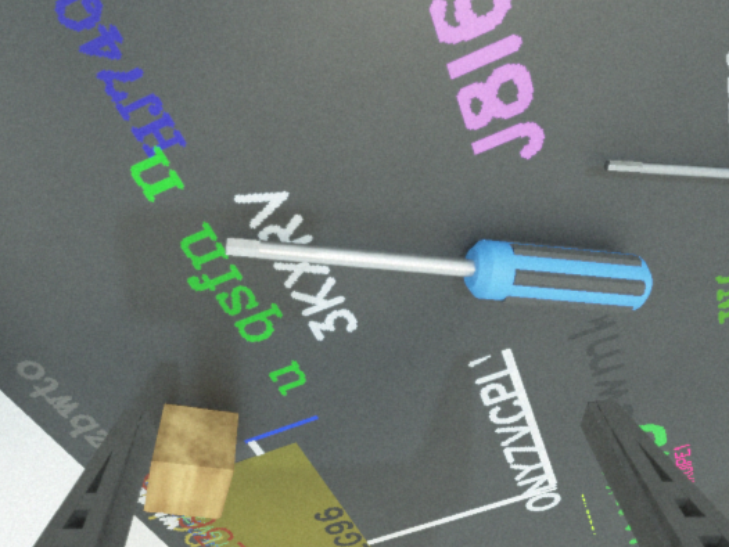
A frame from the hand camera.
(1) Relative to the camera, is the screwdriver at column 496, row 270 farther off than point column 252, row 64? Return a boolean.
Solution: true
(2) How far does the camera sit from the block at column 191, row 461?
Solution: approx. 7.7 in
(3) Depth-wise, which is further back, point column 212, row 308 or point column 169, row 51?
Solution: point column 212, row 308
